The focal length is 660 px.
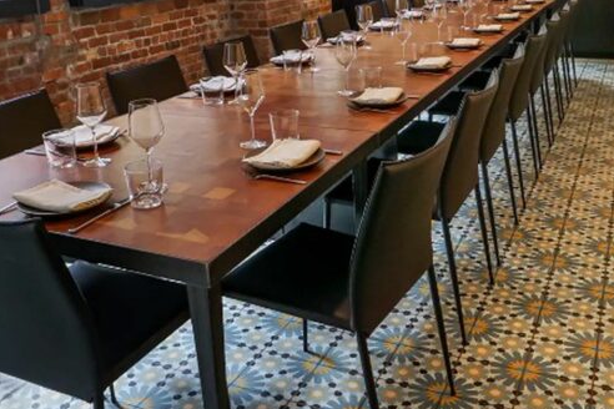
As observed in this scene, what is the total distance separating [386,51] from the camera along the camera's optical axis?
11.7ft

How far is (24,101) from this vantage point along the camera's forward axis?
2.43 metres

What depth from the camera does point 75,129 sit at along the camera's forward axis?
2153mm

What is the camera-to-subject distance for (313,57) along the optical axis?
3.46 meters

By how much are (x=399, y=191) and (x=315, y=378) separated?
2.95ft

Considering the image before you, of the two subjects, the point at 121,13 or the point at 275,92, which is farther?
the point at 121,13

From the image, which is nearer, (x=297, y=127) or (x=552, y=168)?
(x=297, y=127)

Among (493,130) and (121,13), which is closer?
(493,130)

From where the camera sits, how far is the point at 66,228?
154cm

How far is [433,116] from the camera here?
149 inches

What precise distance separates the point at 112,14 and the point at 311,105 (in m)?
2.90

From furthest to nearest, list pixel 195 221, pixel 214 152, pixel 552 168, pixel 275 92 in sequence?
pixel 552 168, pixel 275 92, pixel 214 152, pixel 195 221

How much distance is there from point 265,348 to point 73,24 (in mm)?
3069

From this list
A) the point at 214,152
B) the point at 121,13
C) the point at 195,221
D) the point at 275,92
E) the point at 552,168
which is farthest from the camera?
the point at 121,13

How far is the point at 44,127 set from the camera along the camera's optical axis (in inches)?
97.1

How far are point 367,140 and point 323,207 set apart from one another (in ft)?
1.84

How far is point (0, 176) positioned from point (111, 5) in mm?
3184

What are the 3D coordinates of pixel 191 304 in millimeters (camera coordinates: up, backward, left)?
(-216, -1463, 251)

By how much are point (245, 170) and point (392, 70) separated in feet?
4.65

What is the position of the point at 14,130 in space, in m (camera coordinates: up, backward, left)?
(0.27, -2.36, 1.04)

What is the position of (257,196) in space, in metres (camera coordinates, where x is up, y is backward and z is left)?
(0.02, -1.66, 0.12)

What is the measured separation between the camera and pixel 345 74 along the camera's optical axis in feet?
10.0

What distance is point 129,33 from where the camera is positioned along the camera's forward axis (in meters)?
4.98
